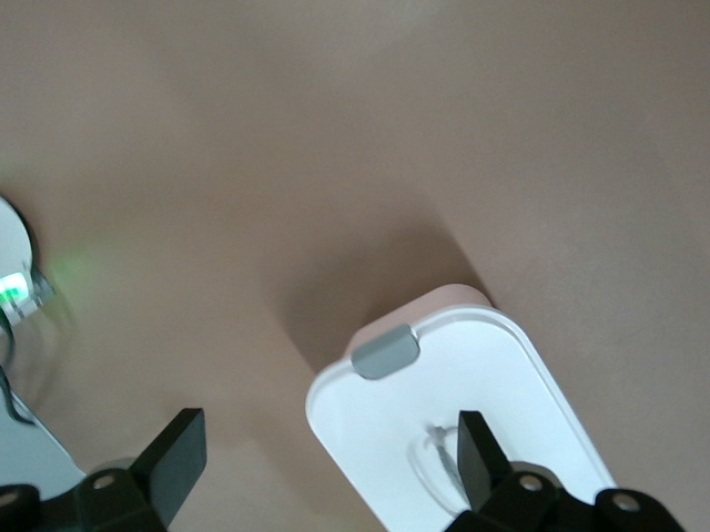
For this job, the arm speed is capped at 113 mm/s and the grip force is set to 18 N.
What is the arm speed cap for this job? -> The arm speed is capped at 113 mm/s.
Please report how much more distance separates the camera from the spot at pixel <630, 472> than from the spot @ <487, 354>. Measure in centimeters. -> 18.6
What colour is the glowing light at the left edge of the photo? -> Green
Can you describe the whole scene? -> A plain beige surface fills most of the view, with soft shadows across it. A white, rounded-corner object with a grey tab and a pinkish edge sits at the lower right, partly behind a black gripper finger. At the left edge are a pale device with a glowing green light and a dark cable, with another black finger below.
Need depth of the spot at pixel <209, 33> from the camera. Measure in centimeters. -> 47.0
camera to the spot at pixel <373, 57> distance pls
Measure in centimeters. -> 45.6
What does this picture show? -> A wrist-camera view shows black gripper fingers over a beige surface, with a white rounded container-like object beneath one of them.
